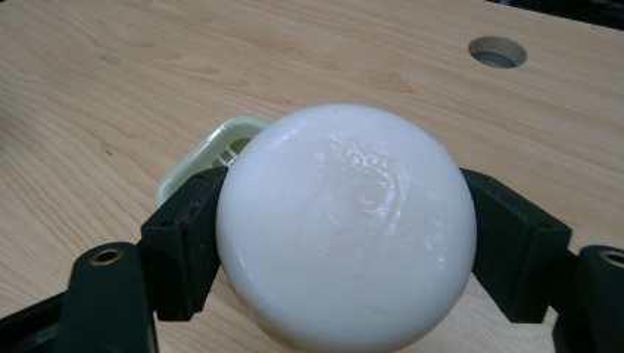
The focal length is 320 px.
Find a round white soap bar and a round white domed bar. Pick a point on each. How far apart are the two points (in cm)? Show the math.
Round white soap bar: pixel (348, 228), depth ~ 7.3 cm
Round white domed bar: pixel (348, 275), depth ~ 7.0 cm
Difference in the image plane ~ 1.0 cm
Depth difference = 7.3 - 7.0 = 0.3 cm
Straight-line distance = sqrt(difference in the image plane**2 + depth difference**2) = sqrt(1.0**2 + 0.3**2) = 1.0 cm
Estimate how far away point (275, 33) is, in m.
0.33
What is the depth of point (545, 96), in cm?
25.2
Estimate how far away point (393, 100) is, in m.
0.26
